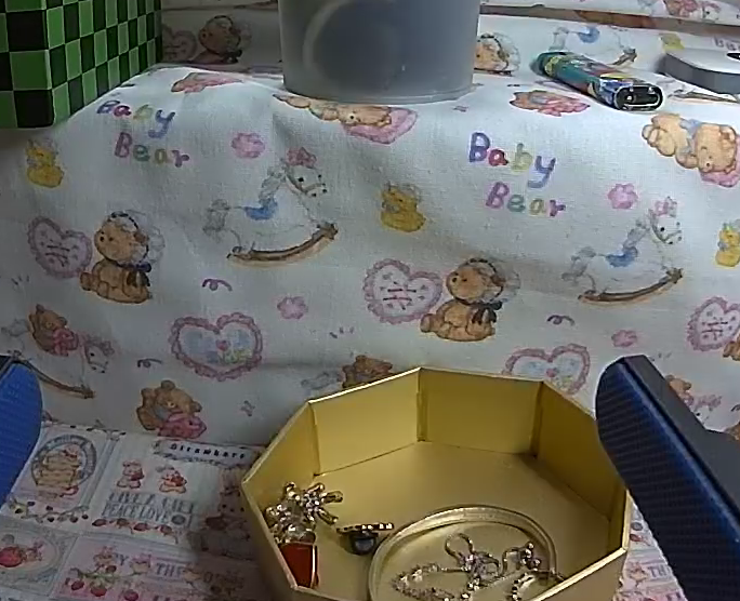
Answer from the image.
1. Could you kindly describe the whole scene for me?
An open gold octagonal box holding sparkly trinkets sits in front of a raised surface draped in fabric printed with teddy bears and rocking horses. A translucent grey container, a green and black checkered object and a colourful lighter-like item rest on the raised surface. Two dark blue gripper fingers show at the left and right edges.
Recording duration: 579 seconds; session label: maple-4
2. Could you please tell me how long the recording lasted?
579 seconds
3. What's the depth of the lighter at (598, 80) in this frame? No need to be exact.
239 mm
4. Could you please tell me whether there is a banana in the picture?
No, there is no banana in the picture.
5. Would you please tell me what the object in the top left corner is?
It is a box-like object with a green and black checkered pattern.
